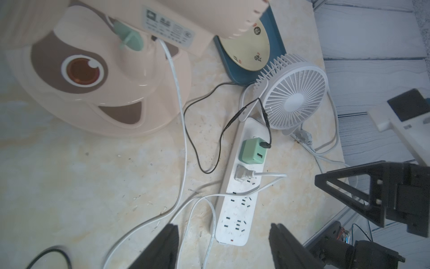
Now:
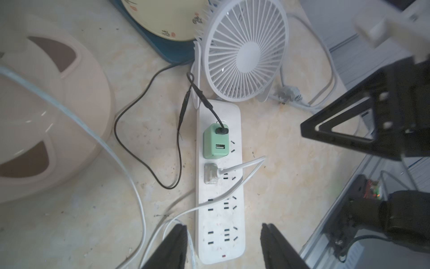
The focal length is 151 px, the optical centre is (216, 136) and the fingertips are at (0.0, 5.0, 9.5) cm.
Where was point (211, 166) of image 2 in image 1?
[243, 167]
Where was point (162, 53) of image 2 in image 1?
[230, 71]
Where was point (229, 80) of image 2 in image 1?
[274, 112]
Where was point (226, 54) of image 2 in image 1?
[282, 95]
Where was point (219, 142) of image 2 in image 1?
[260, 152]
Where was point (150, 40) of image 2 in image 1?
[225, 59]
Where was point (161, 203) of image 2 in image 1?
[196, 181]
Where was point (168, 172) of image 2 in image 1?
[207, 160]
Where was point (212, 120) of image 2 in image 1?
[251, 134]
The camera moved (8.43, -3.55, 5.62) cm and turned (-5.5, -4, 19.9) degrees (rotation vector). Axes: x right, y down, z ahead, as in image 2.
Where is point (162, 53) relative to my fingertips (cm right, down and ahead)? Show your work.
Match in image 1: (230, 71)
Lens distortion: small
Corrected for the turn = (230, 71) rotated by (5.5, 4, -19.9) degrees = (215, 50)
Disparity in x = 215 - 162 = 53 px
Pixels from centre = 215 - 216 = -1 px
Depth = (focal length * move right - pixels from centre * move ahead) / disparity = (151 * 8.43 - (-1) * 5.62) / 53 = (1272.93 - (-5.62)) / 53 = 1278.55 / 53 = 24.1 cm
Right of the camera: about -8.8 cm
Down from the camera: about -12.5 cm
Offset = (right, down, depth) - fingertips = (-8.8, -12.5, 24.1) - (0.0, 5.0, 9.5) = (-8.8, -17.5, 14.6) cm
Between the fingers? no
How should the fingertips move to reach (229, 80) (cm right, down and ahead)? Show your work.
Match in image 1: (274, 112)
Lens distortion: small
Corrected for the turn = (274, 112) rotated by (5.5, 4, -19.9) degrees = (273, 75)
Disparity in x = 273 - 229 = 44 px
Pixels from centre = 273 - 216 = 57 px
Depth = (focal length * move right - pixels from centre * move ahead) / disparity = (151 * 8.43 - 57 * 5.62) / 44 = (1272.93 - 320.34) / 44 = 952.59 / 44 = 21.6 cm
Right of the camera: about 1.8 cm
Down from the camera: about -7.5 cm
Offset = (right, down, depth) - fingertips = (1.8, -7.5, 21.6) - (0.0, 5.0, 9.5) = (1.8, -12.5, 12.1) cm
Between the fingers? no
